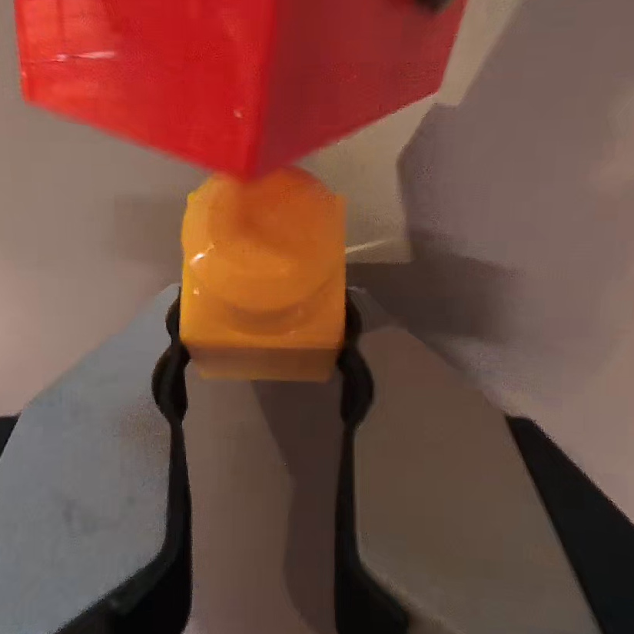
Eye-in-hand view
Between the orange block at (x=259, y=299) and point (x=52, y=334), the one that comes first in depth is the orange block at (x=259, y=299).
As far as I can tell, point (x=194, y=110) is 0.06 m from the camera.
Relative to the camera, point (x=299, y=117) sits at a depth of 0.07 m.
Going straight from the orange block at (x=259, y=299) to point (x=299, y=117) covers 0.04 m.
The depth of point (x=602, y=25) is 0.14 m.
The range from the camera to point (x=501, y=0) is 0.15 m.
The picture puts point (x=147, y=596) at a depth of 0.07 m.
